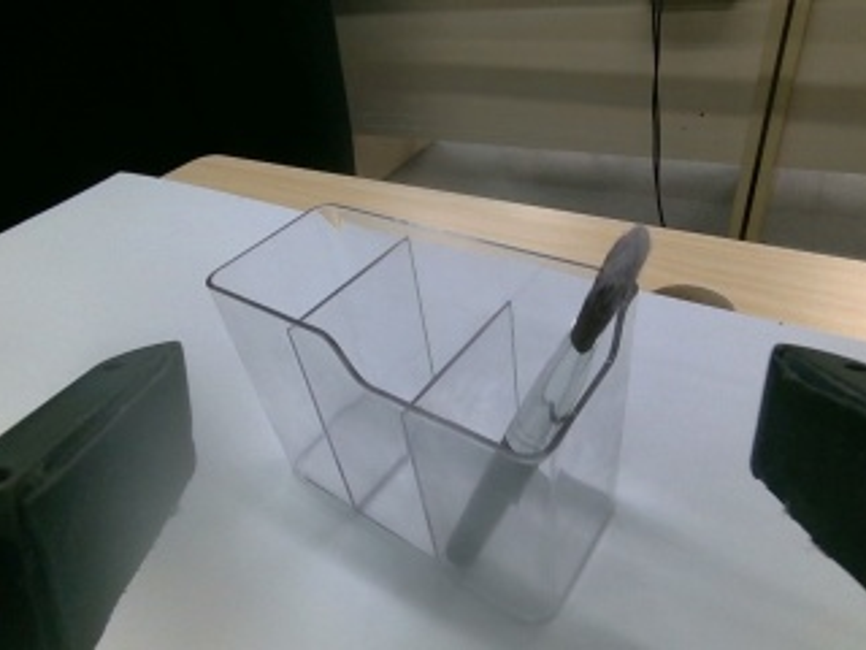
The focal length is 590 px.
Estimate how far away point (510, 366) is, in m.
0.20
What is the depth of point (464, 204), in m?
0.47
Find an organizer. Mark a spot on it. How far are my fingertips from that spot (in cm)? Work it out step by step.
Where the fingertips would meet: at (464, 358), depth ~ 11.2 cm
Organizer: at (396, 320), depth ~ 22.0 cm
Forward = object depth - fingertip depth = 22.0 - 11.2 = 10.8 cm
Right of the fingertips ~ -1.7 cm
Down from the fingertips ~ -0.8 cm
Total distance = sqrt(forward**2 + right**2 + down**2) = sqrt(10.8**2 + (-1.7)**2 + (-0.8)**2) = 11.0 cm
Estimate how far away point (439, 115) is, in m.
1.62
